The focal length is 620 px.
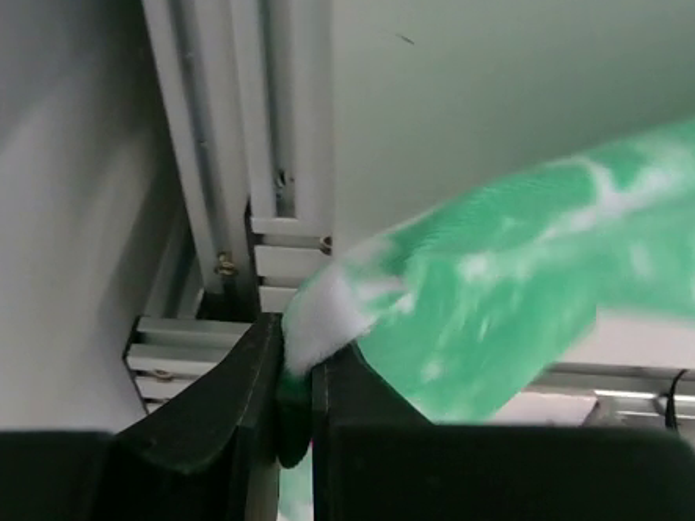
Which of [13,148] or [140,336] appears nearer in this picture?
[13,148]

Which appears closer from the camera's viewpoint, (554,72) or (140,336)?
(554,72)

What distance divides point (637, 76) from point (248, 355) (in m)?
0.147

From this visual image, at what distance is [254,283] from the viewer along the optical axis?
0.314 meters

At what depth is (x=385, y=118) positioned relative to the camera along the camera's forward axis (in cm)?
20.7

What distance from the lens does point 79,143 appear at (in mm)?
267

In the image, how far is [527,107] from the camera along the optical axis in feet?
0.650

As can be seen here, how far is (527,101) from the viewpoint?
19.6 cm

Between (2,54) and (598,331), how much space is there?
0.862 feet

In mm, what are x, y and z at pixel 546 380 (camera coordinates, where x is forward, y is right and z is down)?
(307, 99, 60)

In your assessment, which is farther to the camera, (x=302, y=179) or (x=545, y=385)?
(x=545, y=385)

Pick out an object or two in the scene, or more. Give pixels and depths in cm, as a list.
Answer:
- metal rail (289, 109): 22.1 cm

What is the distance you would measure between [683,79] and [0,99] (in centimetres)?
22.7

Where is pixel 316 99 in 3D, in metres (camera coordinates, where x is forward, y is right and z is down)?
(0.215, -0.011, -0.056)

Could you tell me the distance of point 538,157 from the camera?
21.2 cm

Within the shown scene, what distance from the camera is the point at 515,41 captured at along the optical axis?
183mm

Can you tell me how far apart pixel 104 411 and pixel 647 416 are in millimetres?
285

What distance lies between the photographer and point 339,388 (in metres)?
0.095
